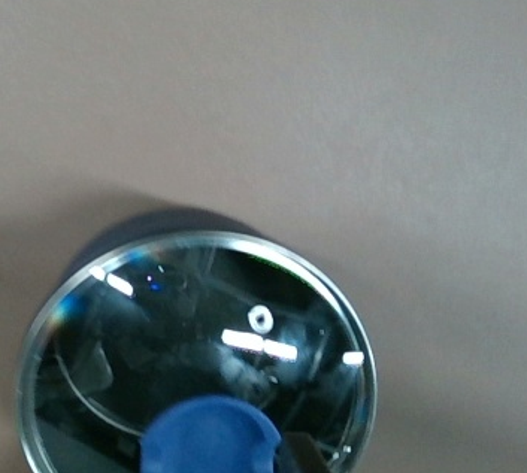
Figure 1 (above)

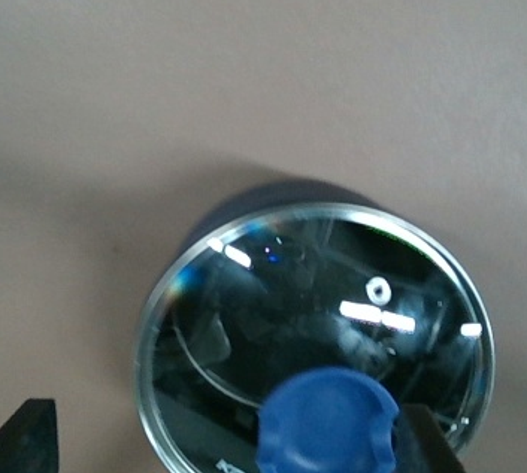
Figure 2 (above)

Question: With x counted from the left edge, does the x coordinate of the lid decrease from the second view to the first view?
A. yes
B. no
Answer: A

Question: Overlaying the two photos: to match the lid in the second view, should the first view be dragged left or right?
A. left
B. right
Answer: B

